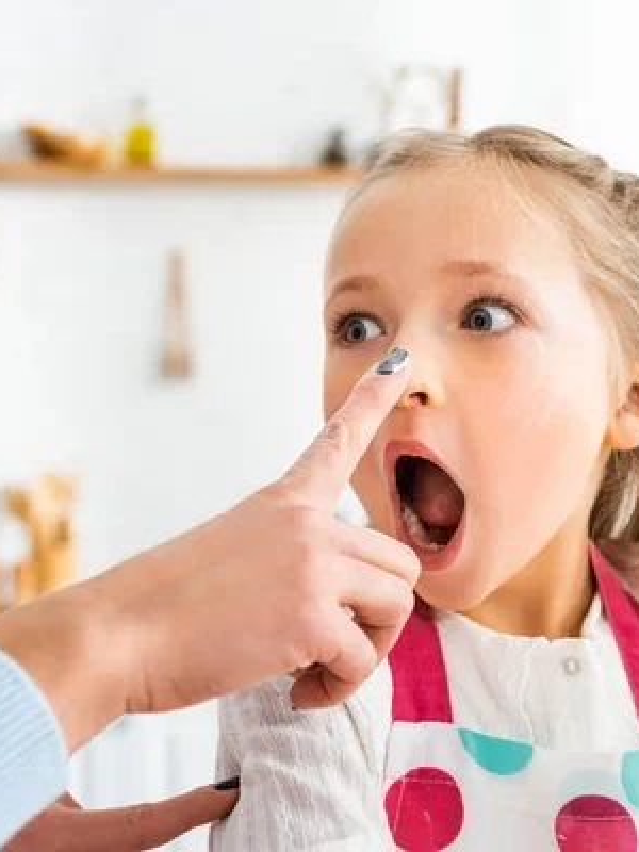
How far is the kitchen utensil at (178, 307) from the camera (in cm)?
302.1
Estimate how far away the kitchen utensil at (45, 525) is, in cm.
285.2
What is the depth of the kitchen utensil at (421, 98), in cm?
302.9
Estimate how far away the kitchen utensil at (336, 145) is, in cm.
300.2
